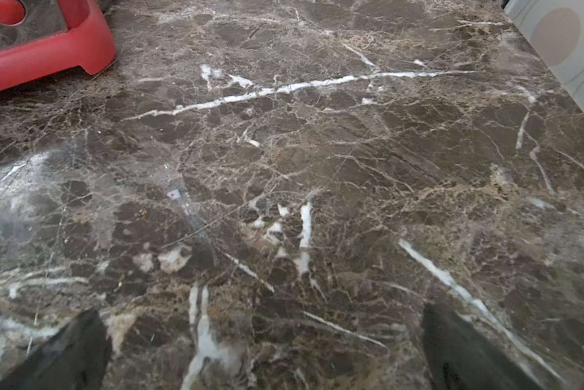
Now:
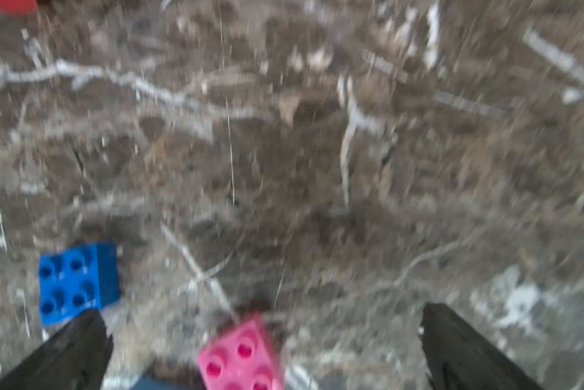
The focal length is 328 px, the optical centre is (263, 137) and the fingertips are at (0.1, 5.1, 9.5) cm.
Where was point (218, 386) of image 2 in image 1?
out of view
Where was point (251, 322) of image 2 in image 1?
out of view
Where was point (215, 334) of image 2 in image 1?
out of view
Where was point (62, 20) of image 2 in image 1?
out of view
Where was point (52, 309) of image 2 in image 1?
out of view
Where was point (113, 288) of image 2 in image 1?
out of view
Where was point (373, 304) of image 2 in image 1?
out of view
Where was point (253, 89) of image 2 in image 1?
[79, 297]
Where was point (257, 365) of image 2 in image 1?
out of view
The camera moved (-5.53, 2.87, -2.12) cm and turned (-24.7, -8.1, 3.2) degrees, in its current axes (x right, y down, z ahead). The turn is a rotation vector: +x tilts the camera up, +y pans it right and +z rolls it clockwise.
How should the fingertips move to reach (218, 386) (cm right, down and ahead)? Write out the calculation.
In image 1: out of view, so can't triangulate
Estimated depth ≈ 15.4 cm
Right of the camera ≈ -2.1 cm
Down from the camera ≈ 10.9 cm
Offset = (right, down, depth) - fingertips = (-2.1, 10.9, 15.4) - (0.1, 5.1, 9.5) = (-2.2, 5.8, 5.9) cm
Between the fingers? no
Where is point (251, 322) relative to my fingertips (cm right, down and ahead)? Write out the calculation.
In image 1: out of view, so can't triangulate
Estimated depth ≈ 16.6 cm
Right of the camera ≈ -0.6 cm
Down from the camera ≈ 8.7 cm
Offset = (right, down, depth) - fingertips = (-0.6, 8.7, 16.6) - (0.1, 5.1, 9.5) = (-0.7, 3.6, 7.1) cm
Between the fingers? no
